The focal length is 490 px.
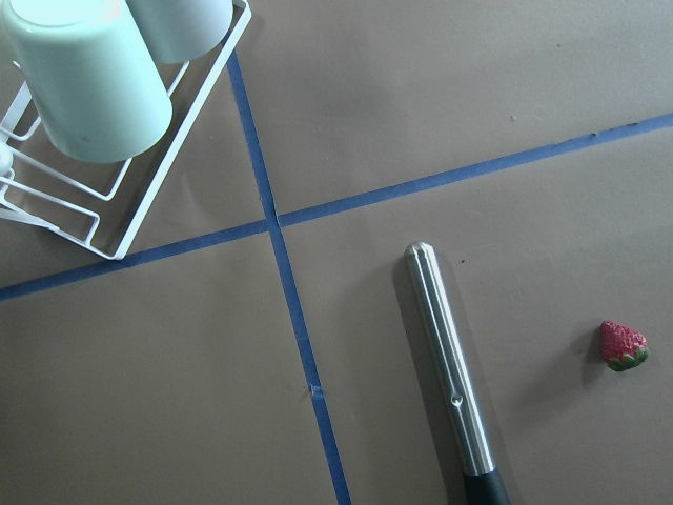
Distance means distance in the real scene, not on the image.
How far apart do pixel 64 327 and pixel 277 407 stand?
6.92 inches

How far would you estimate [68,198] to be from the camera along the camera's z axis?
0.383m

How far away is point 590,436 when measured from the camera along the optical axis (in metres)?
0.371

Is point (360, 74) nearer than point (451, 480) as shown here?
No

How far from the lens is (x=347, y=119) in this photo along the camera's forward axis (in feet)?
1.282

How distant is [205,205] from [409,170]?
0.163 metres

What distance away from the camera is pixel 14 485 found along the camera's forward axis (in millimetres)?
368

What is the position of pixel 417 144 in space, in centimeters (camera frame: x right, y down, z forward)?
(6.4, -8.8, 38.9)

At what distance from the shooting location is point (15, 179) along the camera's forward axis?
1.264 ft

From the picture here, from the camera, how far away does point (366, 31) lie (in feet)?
1.298

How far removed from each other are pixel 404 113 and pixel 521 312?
0.597 ft

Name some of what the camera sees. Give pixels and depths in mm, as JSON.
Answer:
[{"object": "cup rack", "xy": [125, 211], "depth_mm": 383}, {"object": "rod", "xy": [452, 368], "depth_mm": 358}, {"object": "strawberry", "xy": [621, 344], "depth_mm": 351}]

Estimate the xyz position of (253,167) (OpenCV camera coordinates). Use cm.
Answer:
(-6.6, -6.9, 38.8)

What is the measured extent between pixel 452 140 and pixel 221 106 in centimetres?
18.7

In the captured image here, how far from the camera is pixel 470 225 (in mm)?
384

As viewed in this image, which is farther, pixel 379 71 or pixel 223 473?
pixel 379 71

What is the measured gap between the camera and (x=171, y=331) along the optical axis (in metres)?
0.378
